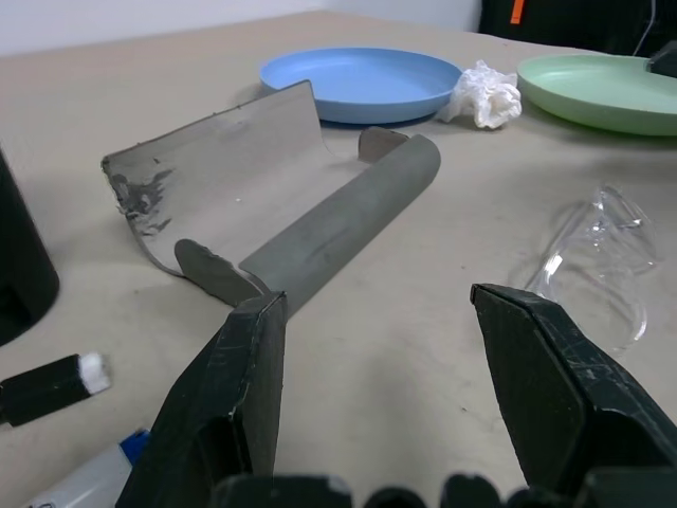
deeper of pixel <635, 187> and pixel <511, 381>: pixel <635, 187>
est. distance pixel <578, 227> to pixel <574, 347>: 0.185 meters
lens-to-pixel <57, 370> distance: 0.144 meters
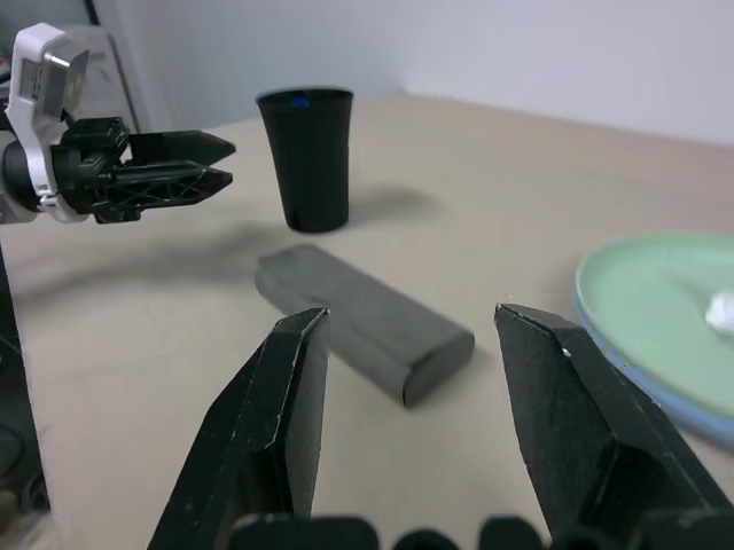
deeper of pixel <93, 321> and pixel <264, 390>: pixel <93, 321>
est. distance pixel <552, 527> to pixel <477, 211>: 0.376 meters
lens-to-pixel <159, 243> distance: 0.401 meters
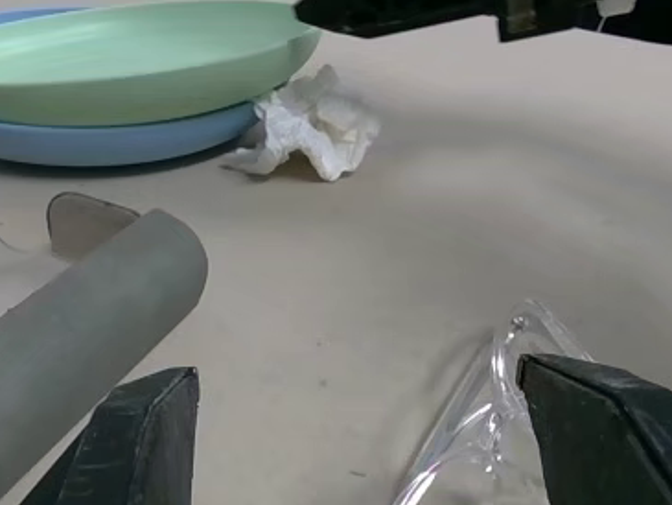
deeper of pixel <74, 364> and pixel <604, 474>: pixel <74, 364>
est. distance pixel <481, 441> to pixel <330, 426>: 0.039 meters
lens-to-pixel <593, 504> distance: 0.081 meters
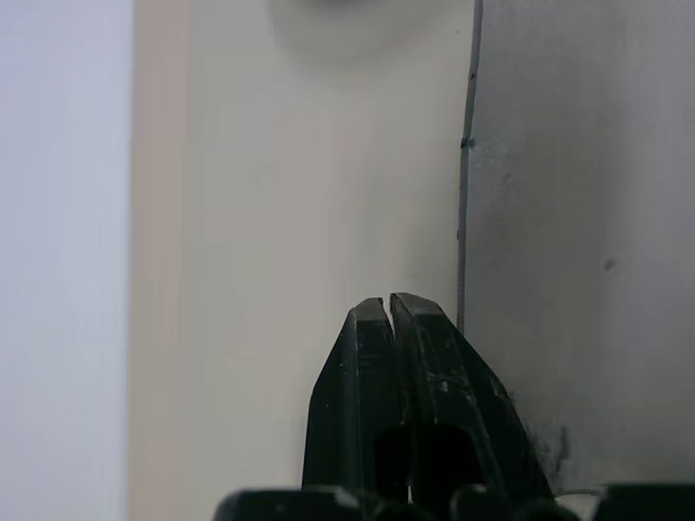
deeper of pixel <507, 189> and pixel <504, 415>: pixel <507, 189>
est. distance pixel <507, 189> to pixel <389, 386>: 0.061 meters
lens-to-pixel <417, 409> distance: 0.065 meters
